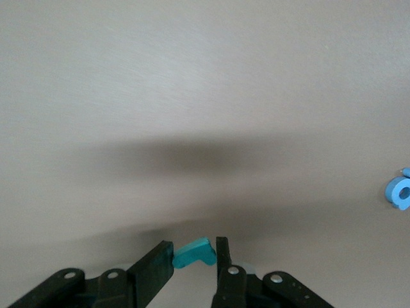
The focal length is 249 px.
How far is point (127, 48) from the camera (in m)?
0.17
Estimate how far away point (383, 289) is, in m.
0.23
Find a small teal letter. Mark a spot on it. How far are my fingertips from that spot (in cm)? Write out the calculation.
Where the fingertips would meet: at (191, 250), depth ~ 16.4 cm
Small teal letter: at (194, 252), depth ~ 14.0 cm
Forward = object depth - fingertip depth = 14.0 - 16.4 = -2.4 cm
Right of the fingertips ~ 0.3 cm
Down from the fingertips ~ -0.8 cm
Straight-line distance = sqrt(forward**2 + right**2 + down**2) = sqrt((-2.4)**2 + 0.3**2 + (-0.8)**2) = 2.5 cm
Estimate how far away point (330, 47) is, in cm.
18.6
